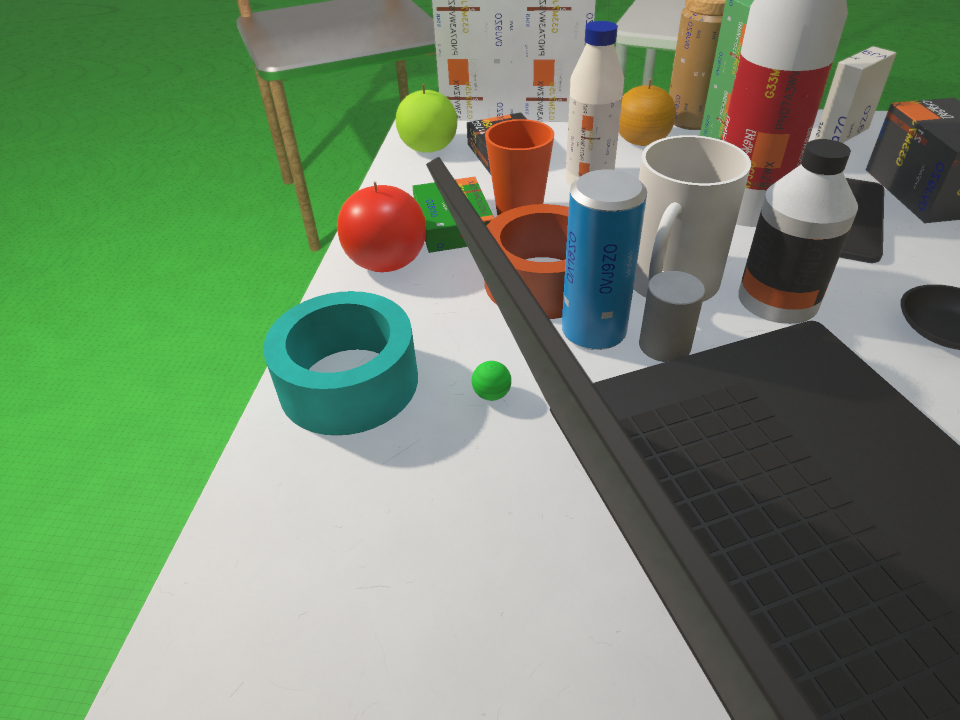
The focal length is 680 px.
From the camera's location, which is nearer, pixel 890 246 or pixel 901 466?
pixel 901 466

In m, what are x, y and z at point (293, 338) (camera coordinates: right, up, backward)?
(-0.140, 0.016, -0.513)

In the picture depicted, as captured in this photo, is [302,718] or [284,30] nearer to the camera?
[302,718]

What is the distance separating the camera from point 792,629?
36.5 cm

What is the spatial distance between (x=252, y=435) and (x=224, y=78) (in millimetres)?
2565

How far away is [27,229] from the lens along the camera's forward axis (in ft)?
6.178

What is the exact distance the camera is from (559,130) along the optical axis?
33.03 inches

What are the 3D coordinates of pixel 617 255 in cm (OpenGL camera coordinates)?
(9.7, 7.4, -48.2)

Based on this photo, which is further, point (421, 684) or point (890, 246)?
point (890, 246)

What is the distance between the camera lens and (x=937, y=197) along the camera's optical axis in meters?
0.643

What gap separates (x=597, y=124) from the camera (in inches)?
26.76

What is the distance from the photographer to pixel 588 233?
0.474 meters

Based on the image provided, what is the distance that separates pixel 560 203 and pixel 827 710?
513 millimetres

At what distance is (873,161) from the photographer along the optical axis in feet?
2.383

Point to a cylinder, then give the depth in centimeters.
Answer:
(671, 315), 50.3 centimeters

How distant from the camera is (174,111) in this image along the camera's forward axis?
7.973 feet

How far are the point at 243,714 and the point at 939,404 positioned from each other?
499mm

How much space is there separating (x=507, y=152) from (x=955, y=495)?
17.05 inches
